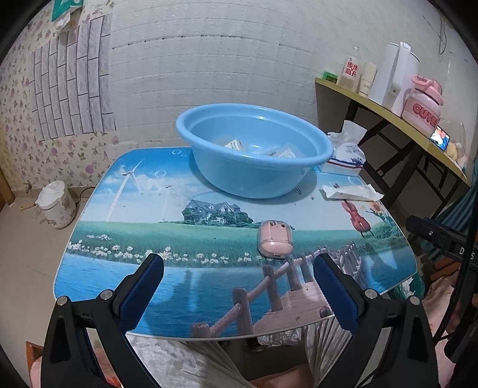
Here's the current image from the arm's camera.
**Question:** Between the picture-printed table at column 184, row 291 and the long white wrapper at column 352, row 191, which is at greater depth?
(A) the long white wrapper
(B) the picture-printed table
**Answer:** A

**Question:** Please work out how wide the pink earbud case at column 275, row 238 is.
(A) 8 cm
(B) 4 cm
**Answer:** B

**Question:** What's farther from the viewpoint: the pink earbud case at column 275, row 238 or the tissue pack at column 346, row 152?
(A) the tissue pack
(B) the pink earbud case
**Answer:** A

